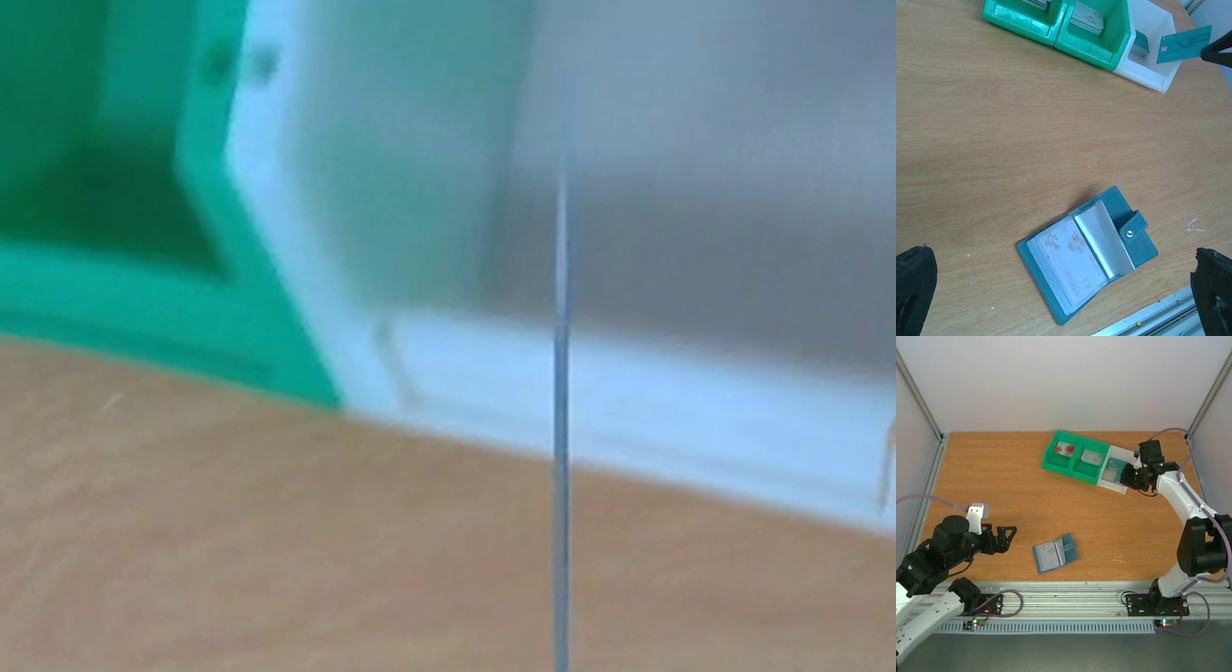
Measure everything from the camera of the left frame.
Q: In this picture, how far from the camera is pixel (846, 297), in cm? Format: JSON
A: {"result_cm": 20.7}
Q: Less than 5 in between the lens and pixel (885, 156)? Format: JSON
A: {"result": false}
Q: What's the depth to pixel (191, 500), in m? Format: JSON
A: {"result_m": 0.284}
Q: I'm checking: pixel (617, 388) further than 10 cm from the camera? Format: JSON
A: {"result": true}
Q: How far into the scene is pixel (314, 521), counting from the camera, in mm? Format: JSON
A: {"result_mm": 265}
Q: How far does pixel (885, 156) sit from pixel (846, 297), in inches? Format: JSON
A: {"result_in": 1.1}
